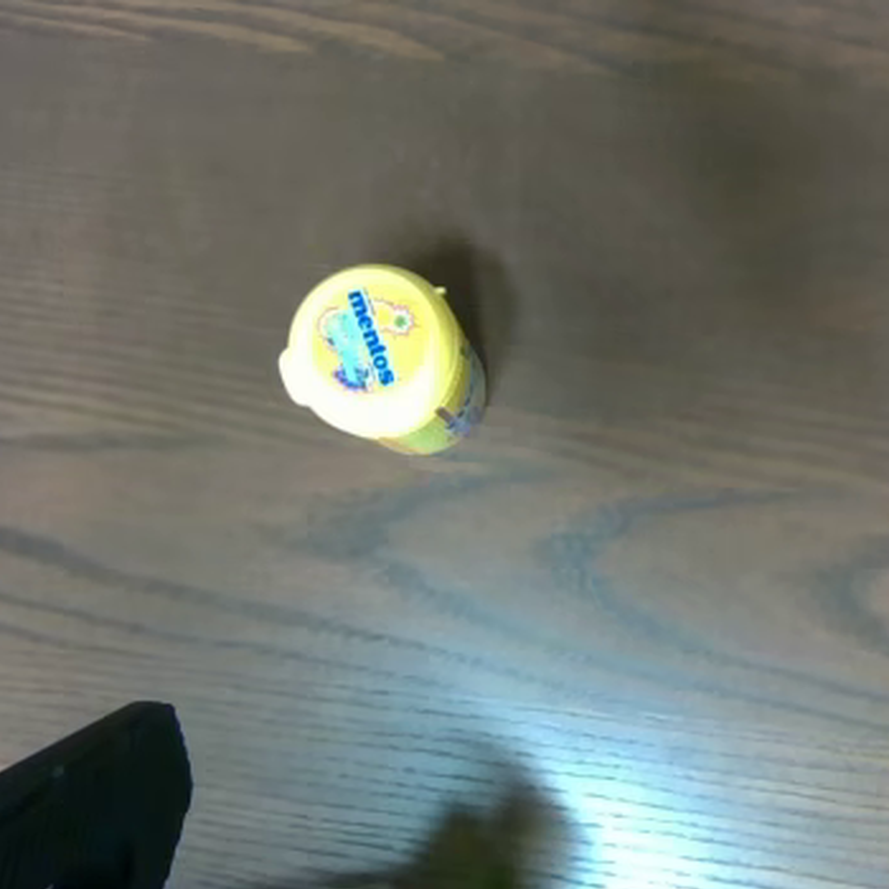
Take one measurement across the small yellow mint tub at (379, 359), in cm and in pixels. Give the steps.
Real span: about 5.4 cm
Edge pixels: (353, 433), (428, 283)
Span in the image = sqrt((428 - 353)^2 + (433 - 283)^2) = 168 px
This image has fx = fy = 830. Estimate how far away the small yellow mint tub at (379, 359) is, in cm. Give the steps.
Distance from the camera = focal length * real span / span in the image = 830 * 5.4 / 168 = 26.7 cm
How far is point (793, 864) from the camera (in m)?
0.33
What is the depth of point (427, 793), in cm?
33.9
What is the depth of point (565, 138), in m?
0.36
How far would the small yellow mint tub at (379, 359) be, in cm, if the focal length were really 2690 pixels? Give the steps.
Distance from the camera = focal length * real span / span in the image = 2690 * 5.4 / 168 = 86.5 cm
